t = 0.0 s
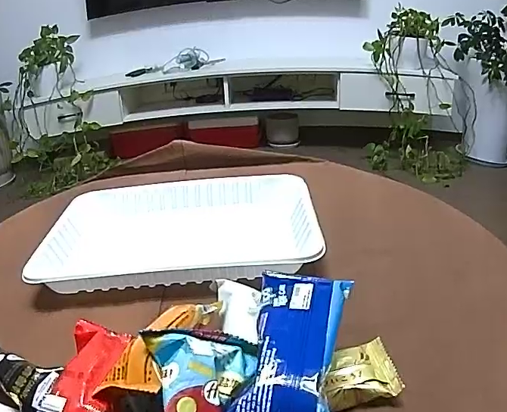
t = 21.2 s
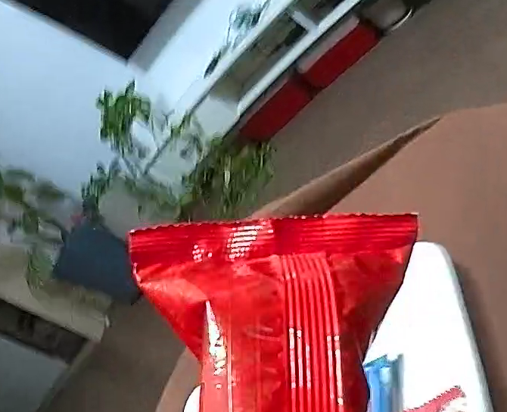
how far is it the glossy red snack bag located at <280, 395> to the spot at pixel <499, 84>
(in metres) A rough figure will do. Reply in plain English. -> About 1.3 meters apart.
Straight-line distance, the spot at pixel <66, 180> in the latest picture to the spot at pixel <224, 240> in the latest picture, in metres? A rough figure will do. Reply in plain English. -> About 2.7 meters apart.
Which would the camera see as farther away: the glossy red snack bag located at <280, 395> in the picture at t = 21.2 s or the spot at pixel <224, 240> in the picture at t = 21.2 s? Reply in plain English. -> The spot at pixel <224, 240> in the picture at t = 21.2 s is more distant.
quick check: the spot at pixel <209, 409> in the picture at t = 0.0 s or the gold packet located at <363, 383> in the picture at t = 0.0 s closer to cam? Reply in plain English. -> The spot at pixel <209, 409> in the picture at t = 0.0 s, I think.
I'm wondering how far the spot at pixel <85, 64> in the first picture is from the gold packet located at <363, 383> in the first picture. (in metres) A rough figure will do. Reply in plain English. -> They're about 2.4 meters apart.
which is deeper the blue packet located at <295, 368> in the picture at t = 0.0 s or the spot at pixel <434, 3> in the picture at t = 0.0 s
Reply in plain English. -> The spot at pixel <434, 3> in the picture at t = 0.0 s sits farther back.
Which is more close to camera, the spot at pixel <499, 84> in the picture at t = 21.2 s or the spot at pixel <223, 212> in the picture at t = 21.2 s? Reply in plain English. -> It's the spot at pixel <499, 84> in the picture at t = 21.2 s.
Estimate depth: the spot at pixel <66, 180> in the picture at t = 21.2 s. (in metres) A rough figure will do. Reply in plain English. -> It's roughly 2.5 meters from the lens.
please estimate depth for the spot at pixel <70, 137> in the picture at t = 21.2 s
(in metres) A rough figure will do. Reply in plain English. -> Close to 2.4 meters.
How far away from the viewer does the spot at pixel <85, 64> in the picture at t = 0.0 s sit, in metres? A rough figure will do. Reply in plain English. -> It's about 2.3 meters away.
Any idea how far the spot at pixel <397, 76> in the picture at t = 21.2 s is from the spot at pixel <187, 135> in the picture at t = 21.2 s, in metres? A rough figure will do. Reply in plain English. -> Looks like 1.0 meters.
